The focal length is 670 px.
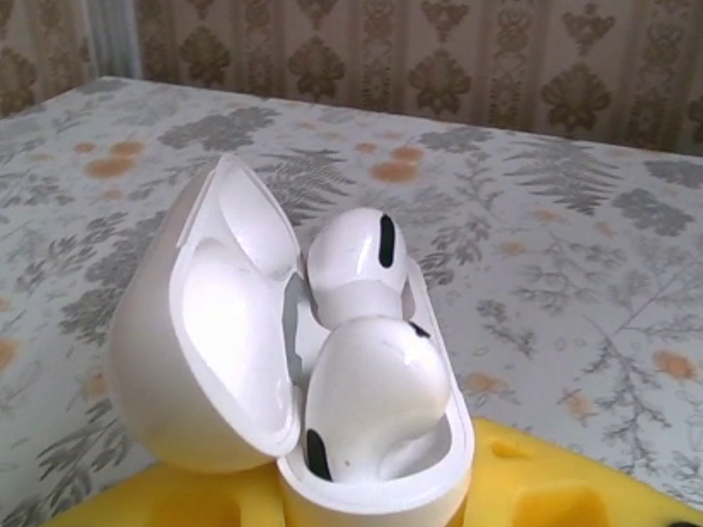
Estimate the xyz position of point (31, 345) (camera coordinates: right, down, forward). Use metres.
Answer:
(-0.172, 0.044, 0.362)

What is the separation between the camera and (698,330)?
1.241ft

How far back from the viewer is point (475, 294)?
40.8 cm

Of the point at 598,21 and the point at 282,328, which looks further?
the point at 598,21

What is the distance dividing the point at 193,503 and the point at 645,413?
0.302 metres

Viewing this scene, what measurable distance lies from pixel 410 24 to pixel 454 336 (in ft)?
1.372

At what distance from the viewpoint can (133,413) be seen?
2.45 inches

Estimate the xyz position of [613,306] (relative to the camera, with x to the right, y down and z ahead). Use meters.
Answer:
(0.156, 0.025, 0.397)

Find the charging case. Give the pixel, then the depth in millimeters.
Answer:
[372,519], 64 millimeters

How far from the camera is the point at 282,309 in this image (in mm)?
85

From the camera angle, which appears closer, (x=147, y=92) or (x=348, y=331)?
(x=348, y=331)

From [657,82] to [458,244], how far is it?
12.68 inches

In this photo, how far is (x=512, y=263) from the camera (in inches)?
17.19

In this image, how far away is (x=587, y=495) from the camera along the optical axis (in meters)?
0.070

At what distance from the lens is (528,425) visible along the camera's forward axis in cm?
31.8

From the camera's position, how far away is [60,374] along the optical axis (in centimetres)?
34.4

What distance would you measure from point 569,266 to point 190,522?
395 mm

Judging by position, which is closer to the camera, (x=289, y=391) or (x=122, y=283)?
(x=289, y=391)
